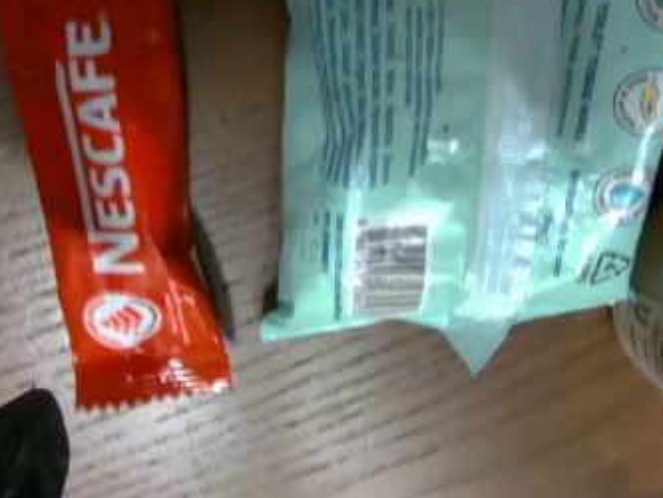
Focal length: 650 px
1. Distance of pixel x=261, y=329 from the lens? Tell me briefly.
Pixel x=261, y=329 has a depth from the camera of 0.153 meters.
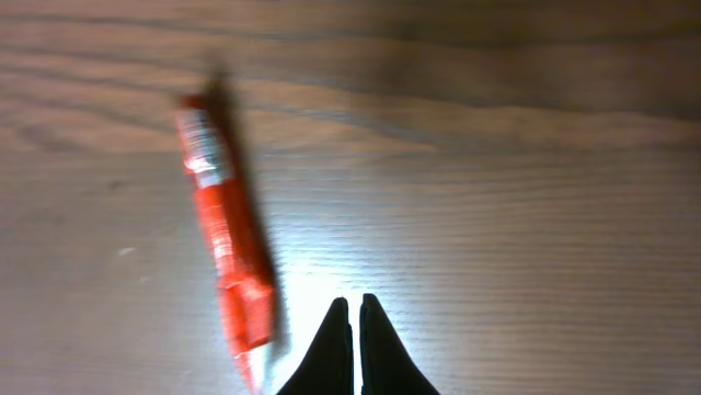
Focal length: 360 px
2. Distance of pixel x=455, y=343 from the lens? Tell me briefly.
Pixel x=455, y=343 has a depth from the camera of 0.184 meters.
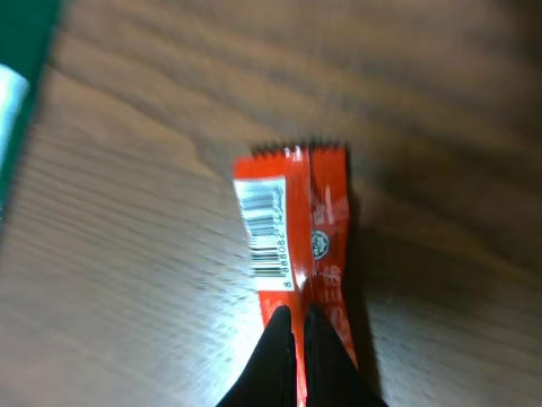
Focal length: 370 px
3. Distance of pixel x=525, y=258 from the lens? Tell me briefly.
Pixel x=525, y=258 has a depth from the camera of 0.098 meters.
